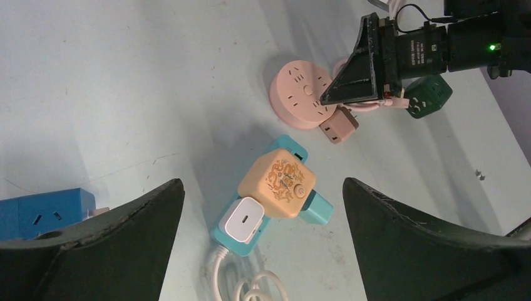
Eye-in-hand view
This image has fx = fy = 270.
The white charger @ (x=240, y=222) is at a depth of 26.5 cm.
A gripper closing on the white charger @ (x=240, y=222) needs an opening of about 3.4 cm.
